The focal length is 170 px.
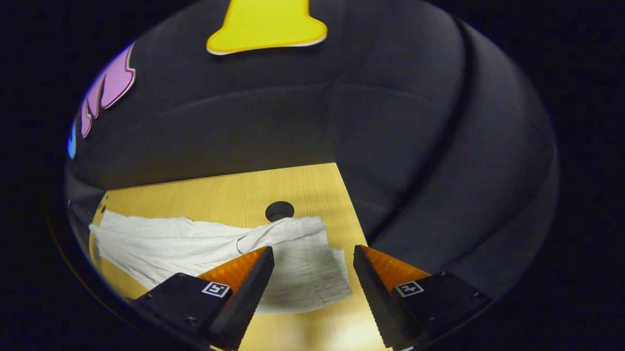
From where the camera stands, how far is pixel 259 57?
0.156 metres

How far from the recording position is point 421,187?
0.339 meters

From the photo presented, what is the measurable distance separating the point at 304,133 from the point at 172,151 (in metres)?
0.279

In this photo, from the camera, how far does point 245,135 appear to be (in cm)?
27.3

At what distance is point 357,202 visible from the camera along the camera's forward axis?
0.454 m

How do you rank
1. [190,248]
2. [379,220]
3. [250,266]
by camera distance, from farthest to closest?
[379,220], [190,248], [250,266]

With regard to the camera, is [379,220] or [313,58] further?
[379,220]

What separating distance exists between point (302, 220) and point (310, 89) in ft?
0.700

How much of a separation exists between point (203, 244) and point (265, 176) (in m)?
0.223

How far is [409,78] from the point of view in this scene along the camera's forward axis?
0.658 feet

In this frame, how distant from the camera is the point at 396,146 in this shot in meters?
0.346

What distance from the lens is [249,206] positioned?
1.001 ft

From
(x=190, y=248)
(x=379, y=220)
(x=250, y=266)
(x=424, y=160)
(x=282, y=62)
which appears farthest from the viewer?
(x=379, y=220)

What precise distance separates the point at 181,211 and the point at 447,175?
0.600 m

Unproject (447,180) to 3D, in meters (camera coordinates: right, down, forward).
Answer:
(0.295, 0.012, 0.275)

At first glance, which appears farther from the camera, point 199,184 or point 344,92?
point 199,184

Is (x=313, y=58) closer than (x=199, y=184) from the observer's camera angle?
Yes

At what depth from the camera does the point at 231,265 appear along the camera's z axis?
0.098 meters

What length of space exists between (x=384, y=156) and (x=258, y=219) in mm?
318

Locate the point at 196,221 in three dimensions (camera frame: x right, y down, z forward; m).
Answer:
(-0.230, 0.104, 0.259)

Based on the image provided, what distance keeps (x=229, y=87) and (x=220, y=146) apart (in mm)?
138

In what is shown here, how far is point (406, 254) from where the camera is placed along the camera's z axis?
1.249ft

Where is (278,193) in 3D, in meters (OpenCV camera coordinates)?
(-0.069, 0.042, 0.336)
